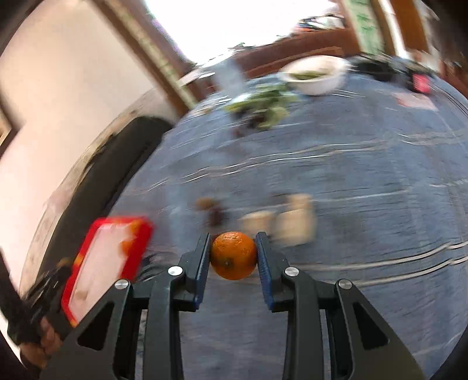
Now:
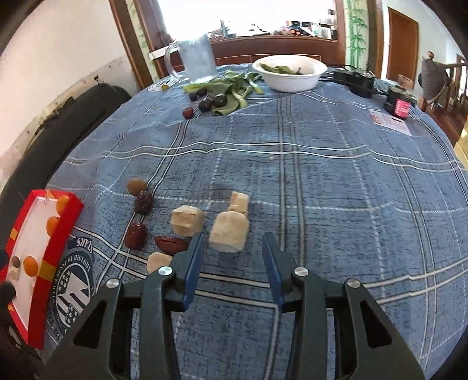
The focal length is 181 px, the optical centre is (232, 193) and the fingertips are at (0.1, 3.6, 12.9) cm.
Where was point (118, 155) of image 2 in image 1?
[178, 180]
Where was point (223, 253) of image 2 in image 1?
[291, 245]
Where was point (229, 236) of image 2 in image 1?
[293, 230]
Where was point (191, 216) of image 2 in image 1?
[258, 220]
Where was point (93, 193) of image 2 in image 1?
[162, 216]
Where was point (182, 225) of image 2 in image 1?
[254, 229]
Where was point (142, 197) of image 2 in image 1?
[213, 212]
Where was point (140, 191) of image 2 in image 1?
[208, 208]
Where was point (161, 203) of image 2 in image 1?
[230, 214]
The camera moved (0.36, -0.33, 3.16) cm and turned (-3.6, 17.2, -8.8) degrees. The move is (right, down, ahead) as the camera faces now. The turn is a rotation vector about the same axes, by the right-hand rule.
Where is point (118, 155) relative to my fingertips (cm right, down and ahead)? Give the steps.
In image 1: (178, 180)
Lens distortion: too large to triangulate
Depth by eye ≈ 26.3 cm
Right of the camera ≈ -19.8 cm
Down from the camera ≈ -6.6 cm
From the fingertips = (right, down, depth) − fingertips = (-19.8, -6.6, 26.3) − (0.1, 3.6, 12.9) = (-19.9, -10.2, 13.4) cm
Would the fingertips close on that exact spot? no
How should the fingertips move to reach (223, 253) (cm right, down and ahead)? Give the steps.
In image 1: (291, 245)
Lens distortion: too large to triangulate
Depth by eye ≈ 13.7 cm
Right of the camera ≈ -0.6 cm
Down from the camera ≈ 4.8 cm
From the fingertips = (right, down, depth) − fingertips = (-0.6, 4.8, 13.7) − (0.1, 3.6, 12.9) = (-0.7, 1.2, 0.8) cm
Would the fingertips close on that exact spot? maybe
